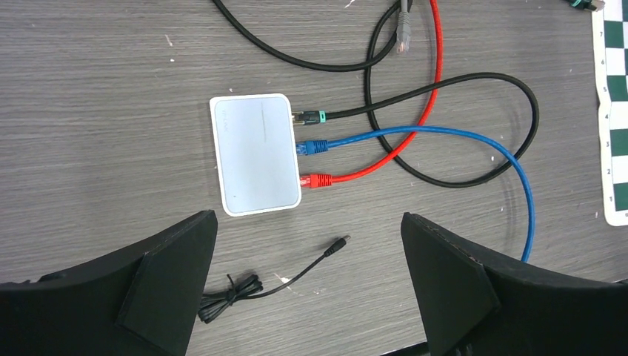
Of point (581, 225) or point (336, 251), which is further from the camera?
point (581, 225)

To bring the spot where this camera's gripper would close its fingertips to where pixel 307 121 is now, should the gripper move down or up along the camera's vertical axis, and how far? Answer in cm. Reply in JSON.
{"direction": "up", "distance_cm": 7.2}

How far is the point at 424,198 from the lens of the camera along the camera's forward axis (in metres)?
0.352

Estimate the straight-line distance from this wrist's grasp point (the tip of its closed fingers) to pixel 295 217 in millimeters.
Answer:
165

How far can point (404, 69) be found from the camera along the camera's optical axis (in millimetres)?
348

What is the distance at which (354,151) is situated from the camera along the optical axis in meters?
0.330

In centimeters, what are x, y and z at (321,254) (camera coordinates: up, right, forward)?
(-7.6, 0.8, 31.9)

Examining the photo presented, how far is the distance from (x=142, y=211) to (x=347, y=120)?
0.689 ft

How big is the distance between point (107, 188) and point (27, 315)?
0.253m

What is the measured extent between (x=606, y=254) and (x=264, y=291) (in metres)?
0.458

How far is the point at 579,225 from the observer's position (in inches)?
16.36

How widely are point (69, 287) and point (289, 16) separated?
311mm

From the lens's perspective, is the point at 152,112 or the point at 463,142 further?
the point at 463,142

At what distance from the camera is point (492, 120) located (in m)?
0.379

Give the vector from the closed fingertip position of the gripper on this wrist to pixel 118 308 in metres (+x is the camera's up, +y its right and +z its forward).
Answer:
(-0.013, -0.043, -0.074)

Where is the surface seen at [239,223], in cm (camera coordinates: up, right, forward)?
(-4.2, -6.9, 29.8)

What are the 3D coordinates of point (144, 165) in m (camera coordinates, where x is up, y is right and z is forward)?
(0.012, -0.147, 0.277)

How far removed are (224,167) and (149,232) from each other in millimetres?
88

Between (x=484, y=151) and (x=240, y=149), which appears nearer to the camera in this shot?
(x=240, y=149)

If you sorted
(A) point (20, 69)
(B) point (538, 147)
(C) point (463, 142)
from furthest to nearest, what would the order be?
(B) point (538, 147) > (C) point (463, 142) > (A) point (20, 69)

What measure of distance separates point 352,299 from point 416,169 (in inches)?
6.05

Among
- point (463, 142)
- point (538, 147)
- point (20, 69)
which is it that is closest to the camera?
point (20, 69)

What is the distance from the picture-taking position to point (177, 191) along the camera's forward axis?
11.17 inches

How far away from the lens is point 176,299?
10.6 cm

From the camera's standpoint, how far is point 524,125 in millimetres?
392

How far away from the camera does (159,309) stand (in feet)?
0.312

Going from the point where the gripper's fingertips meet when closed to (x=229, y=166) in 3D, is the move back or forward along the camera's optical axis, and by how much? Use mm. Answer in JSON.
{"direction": "forward", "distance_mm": 125}
